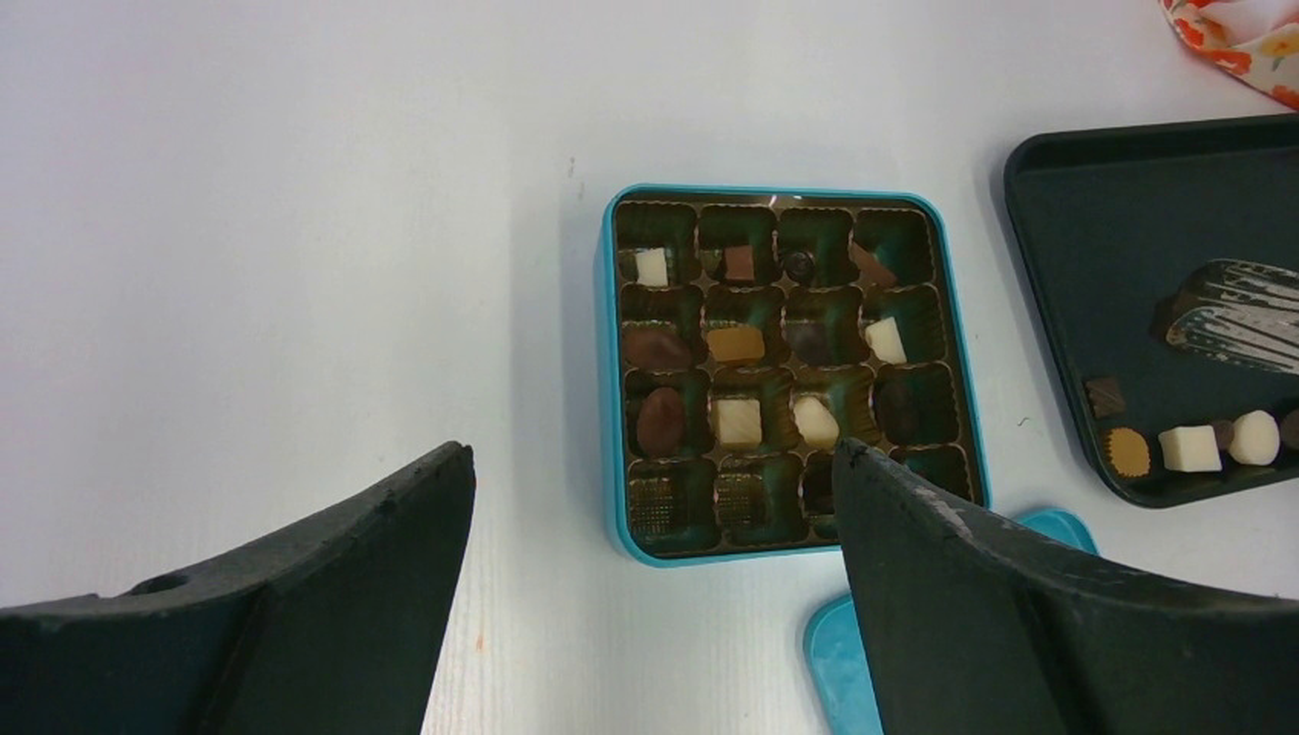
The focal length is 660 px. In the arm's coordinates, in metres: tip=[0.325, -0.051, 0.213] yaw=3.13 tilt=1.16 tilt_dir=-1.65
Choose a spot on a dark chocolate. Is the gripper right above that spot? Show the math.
Dark chocolate: at (660, 421)
Where the gripper would land: (596, 511)
Error right in the picture ≈ 0.030 m
Error up in the picture ≈ 0.043 m
Picture right, in the arm's axes = (cos(yaw), sin(yaw)) = (cos(3.13), sin(3.13)) = (-1.000, 0.012)
Picture up, in the arm's axes = (-sin(yaw), cos(yaw)) = (-0.012, -1.000)
Move = error right × picture right + error up × picture up = 0.030 × (-1.000, 0.012) + 0.043 × (-0.012, -1.000) = (-0.031, -0.043) m
New position = tip + move = (0.325, -0.051) + (-0.031, -0.043) = (0.294, -0.094) m
Length of the move = √((-0.031)² + (-0.043)²) = 0.053 m
Lined up (within 0.02 m)? 0.053 ≥ 0.02, so no
